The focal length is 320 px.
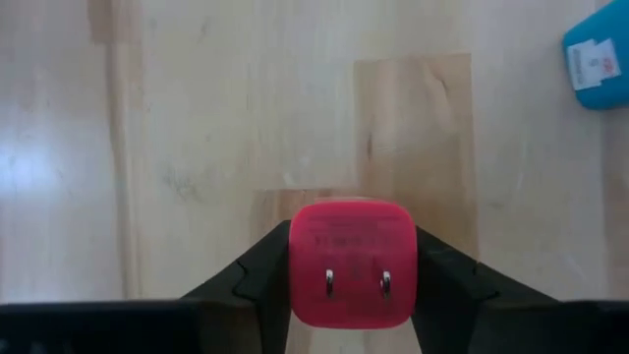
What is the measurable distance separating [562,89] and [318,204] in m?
0.106

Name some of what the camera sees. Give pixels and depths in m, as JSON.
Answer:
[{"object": "red plug adapter", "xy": [353, 263], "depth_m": 0.085}]

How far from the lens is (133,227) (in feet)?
0.452

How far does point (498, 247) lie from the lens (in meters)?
0.123

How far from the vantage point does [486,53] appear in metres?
0.123

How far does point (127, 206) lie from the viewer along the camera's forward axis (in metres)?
0.138

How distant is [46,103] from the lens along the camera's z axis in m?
0.141

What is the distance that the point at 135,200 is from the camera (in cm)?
13.8

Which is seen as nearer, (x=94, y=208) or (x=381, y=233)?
(x=381, y=233)

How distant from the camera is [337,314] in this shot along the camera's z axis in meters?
0.087

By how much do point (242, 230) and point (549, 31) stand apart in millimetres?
144

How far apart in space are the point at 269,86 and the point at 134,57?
62 mm

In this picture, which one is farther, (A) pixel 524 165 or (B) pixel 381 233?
(A) pixel 524 165

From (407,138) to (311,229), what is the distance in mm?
62

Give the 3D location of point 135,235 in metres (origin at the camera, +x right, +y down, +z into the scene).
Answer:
(-0.079, 0.024, 0.138)

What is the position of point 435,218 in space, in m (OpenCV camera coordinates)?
(0.047, 0.015, 0.125)

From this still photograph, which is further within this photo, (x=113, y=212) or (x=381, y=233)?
(x=113, y=212)

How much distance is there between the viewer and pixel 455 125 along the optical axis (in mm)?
124
